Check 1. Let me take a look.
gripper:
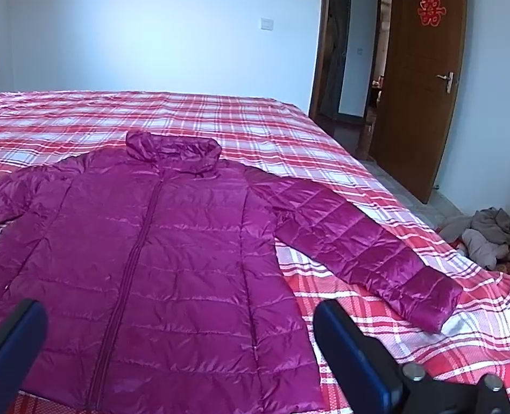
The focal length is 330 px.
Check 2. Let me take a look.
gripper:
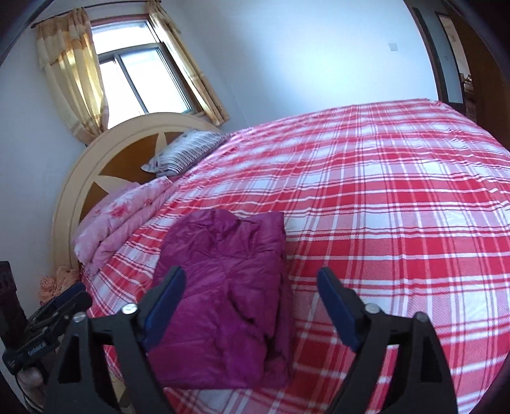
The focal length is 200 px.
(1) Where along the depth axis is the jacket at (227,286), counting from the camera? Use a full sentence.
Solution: In camera coordinates, the jacket at (227,286) has a depth of 0.21 metres.
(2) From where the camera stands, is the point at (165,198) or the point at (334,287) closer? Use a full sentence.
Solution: Between the point at (165,198) and the point at (334,287), the lens is nearest to the point at (334,287).
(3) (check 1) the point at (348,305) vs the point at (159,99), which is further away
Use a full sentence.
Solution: As for the point at (348,305) and the point at (159,99), the farther away is the point at (159,99).
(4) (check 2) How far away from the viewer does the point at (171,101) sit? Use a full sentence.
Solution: The photo places the point at (171,101) at a depth of 1.58 metres.
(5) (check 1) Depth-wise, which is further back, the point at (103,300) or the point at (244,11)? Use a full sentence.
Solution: Out of the point at (103,300) and the point at (244,11), the one further from the camera is the point at (244,11).
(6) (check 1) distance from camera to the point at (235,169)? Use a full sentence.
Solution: The camera is separated from the point at (235,169) by 0.70 metres.
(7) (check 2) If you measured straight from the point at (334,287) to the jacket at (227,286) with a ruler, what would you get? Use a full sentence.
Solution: The distance of the point at (334,287) from the jacket at (227,286) is about 0.15 metres.
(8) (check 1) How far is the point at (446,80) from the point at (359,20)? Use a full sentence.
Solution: The distance separating the point at (446,80) and the point at (359,20) is roughly 2.38 metres.
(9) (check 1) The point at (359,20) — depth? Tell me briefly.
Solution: The depth at the point at (359,20) is 3.77 metres.
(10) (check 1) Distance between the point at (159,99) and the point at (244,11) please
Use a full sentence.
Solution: Measured point to point, the point at (159,99) and the point at (244,11) are 1.37 metres apart.
